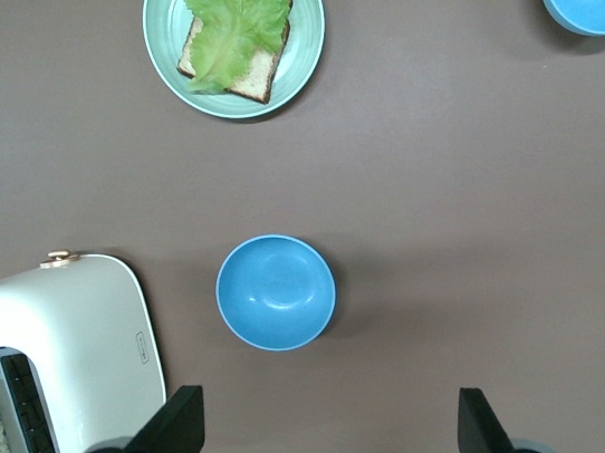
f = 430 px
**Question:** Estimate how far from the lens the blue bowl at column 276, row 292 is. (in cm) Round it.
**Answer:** about 52 centimeters

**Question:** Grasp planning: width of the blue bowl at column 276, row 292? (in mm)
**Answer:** about 135 millimeters

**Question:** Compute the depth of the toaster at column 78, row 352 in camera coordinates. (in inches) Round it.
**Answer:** about 16 inches

